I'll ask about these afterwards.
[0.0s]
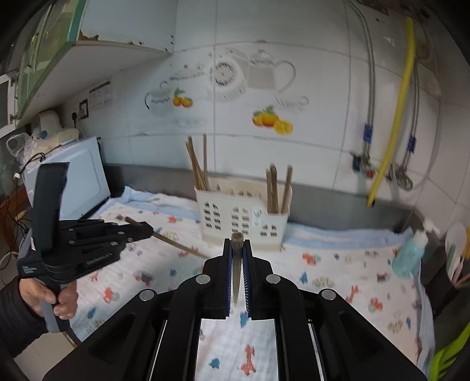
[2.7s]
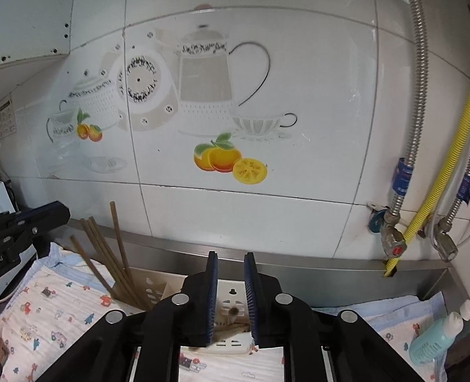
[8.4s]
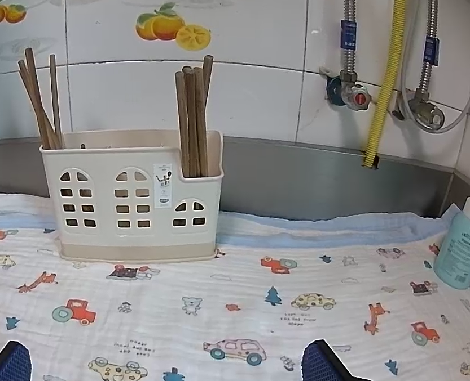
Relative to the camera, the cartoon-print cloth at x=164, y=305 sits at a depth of 32.9 cm.
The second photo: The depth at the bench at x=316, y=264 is 32.5 cm.
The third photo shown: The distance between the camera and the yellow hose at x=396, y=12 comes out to 40.3 cm.
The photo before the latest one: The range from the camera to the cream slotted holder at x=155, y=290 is 28.1 cm.
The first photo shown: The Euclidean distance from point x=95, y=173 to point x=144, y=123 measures 26.0 cm.
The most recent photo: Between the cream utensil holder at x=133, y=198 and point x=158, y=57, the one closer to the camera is the cream utensil holder at x=133, y=198.
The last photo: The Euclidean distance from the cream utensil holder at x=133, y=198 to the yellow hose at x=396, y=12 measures 43.0 cm.
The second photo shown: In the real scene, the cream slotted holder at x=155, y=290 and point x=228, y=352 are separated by 15.4 cm, point to point.
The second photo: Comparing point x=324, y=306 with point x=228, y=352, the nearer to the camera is point x=228, y=352.
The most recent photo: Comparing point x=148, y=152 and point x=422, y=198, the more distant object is point x=422, y=198.
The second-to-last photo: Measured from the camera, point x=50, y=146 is 32.2 cm away.
